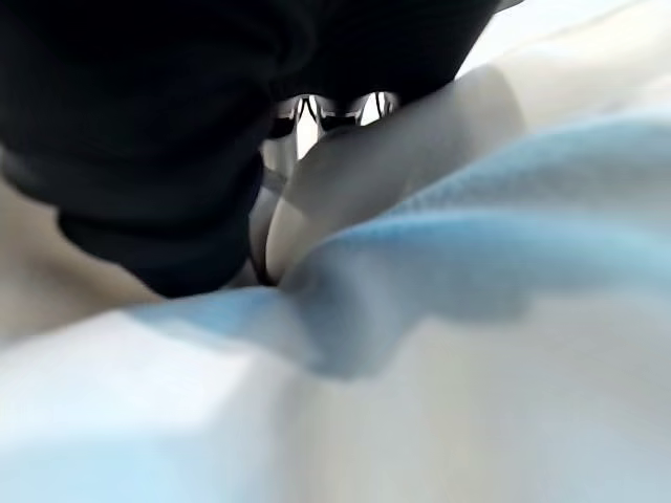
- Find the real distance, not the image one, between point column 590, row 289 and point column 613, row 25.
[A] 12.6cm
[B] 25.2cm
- A
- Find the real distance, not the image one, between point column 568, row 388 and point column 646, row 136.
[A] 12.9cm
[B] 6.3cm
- B
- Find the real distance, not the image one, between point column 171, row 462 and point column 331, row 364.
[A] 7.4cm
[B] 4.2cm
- B
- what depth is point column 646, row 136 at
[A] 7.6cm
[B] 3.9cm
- A
